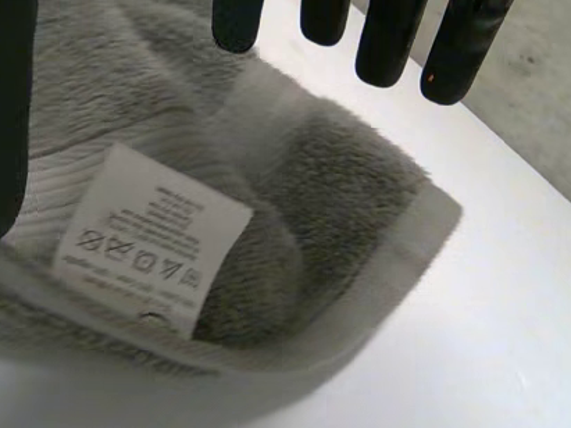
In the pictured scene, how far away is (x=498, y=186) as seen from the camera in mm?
522

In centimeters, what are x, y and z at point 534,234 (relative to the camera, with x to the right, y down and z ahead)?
(21.4, 1.7, 49.6)

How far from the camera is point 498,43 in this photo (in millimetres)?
597

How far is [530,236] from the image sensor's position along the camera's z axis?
1.598 feet

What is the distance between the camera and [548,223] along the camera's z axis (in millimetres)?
525

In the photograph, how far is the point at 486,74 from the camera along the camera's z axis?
609 millimetres

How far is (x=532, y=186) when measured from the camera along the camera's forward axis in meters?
0.561

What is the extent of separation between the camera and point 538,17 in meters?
0.572

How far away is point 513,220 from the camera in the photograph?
0.495m

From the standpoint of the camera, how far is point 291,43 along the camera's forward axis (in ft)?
1.656
